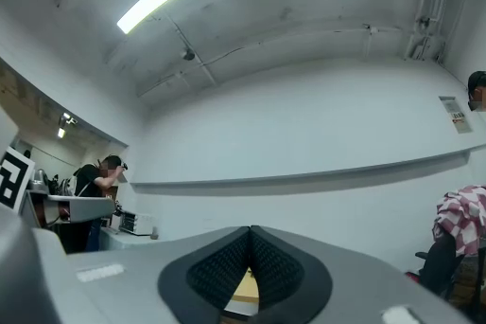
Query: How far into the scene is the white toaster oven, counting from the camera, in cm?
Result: It's 135 cm away.
